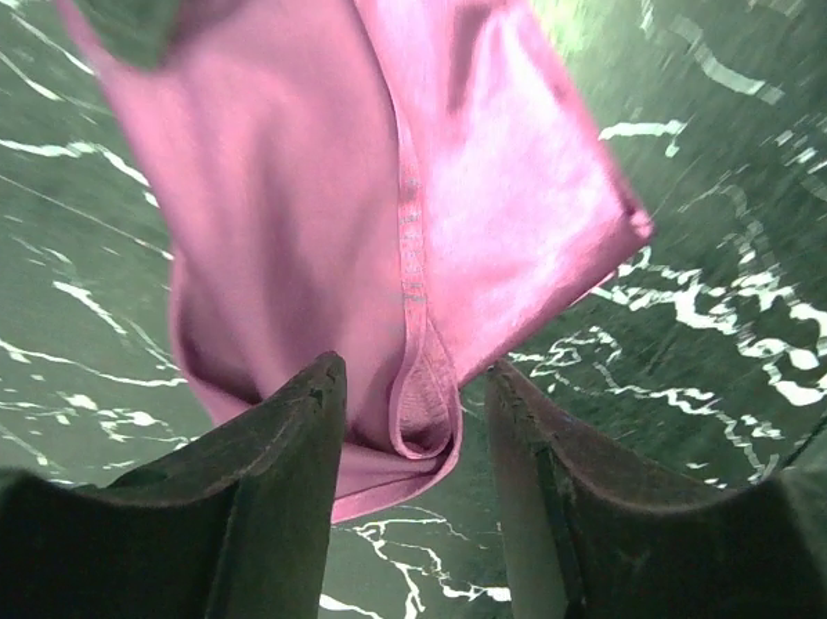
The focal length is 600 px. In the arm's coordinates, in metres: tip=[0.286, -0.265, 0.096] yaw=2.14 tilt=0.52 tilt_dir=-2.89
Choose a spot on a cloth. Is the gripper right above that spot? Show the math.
Cloth: pixel (401, 210)
Where the gripper would land: (379, 266)
Gap right in the picture ≈ 0.008 m
Gap up in the picture ≈ 0.020 m
Picture right, in the arm's axes = (cos(yaw), sin(yaw)) = (cos(2.14), sin(2.14)) = (-0.539, 0.842)
Picture up, in the arm's axes = (-sin(yaw), cos(yaw)) = (-0.842, -0.539)
Move = gap right × picture right + gap up × picture up = 0.008 × (-0.539, 0.842) + 0.020 × (-0.842, -0.539) = (-0.021, -0.004) m
New position = tip + move = (0.286, -0.265) + (-0.021, -0.004) = (0.265, -0.269) m
Distance to move = √((-0.021)² + (-0.004)²) = 0.021 m
Lined up (within 0.02 m)? 0.021 ≥ 0.02, so no
